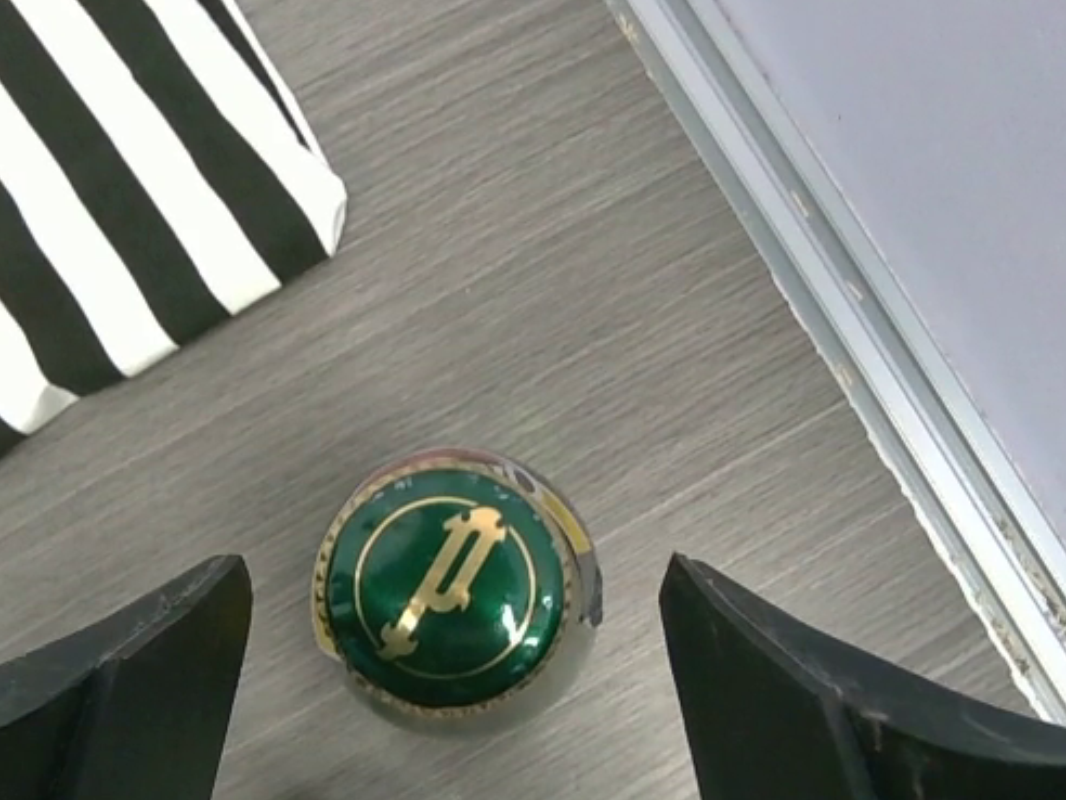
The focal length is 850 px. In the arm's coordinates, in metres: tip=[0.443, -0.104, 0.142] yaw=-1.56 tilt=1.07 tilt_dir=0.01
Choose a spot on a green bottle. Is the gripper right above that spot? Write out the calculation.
Green bottle: at (456, 575)
Where the gripper would land: (452, 577)
Gap right in the picture ≈ 0.000 m
Gap up in the picture ≈ -0.001 m
Picture right, in the arm's axes = (cos(yaw), sin(yaw)) = (cos(-1.56), sin(-1.56)) = (0.011, -1.000)
Picture up, in the arm's axes = (-sin(yaw), cos(yaw)) = (1.000, 0.011)
Move = gap right × picture right + gap up × picture up = 0.000 × (0.011, -1.000) + (-0.001) × (1.000, 0.011) = (-0.001, 0.000) m
New position = tip + move = (0.443, -0.104) + (-0.001, 0.000) = (0.442, -0.104) m
Length of the move = √((-0.001)² + 0.000²) = 0.001 m
Lined up (within 0.02 m)? 0.001 < 0.02, so yes
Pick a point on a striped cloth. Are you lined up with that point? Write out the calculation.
Striped cloth: at (55, 163)
Where the gripper would land: (452, 577)
Gap right in the picture ≈ -0.132 m
Gap up in the picture ≈ 0.142 m
Picture right, in the arm's axes = (cos(yaw), sin(yaw)) = (cos(-1.56), sin(-1.56)) = (0.011, -1.000)
Picture up, in the arm's axes = (-sin(yaw), cos(yaw)) = (1.000, 0.011)
Move = gap right × picture right + gap up × picture up = -0.132 × (0.011, -1.000) + 0.142 × (1.000, 0.011) = (0.141, 0.134) m
New position = tip + move = (0.443, -0.104) + (0.141, 0.134) = (0.584, 0.030) m
Length of the move = √(0.141² + 0.134²) = 0.195 m
Lined up (within 0.02 m)? 0.195 ≥ 0.02, so no
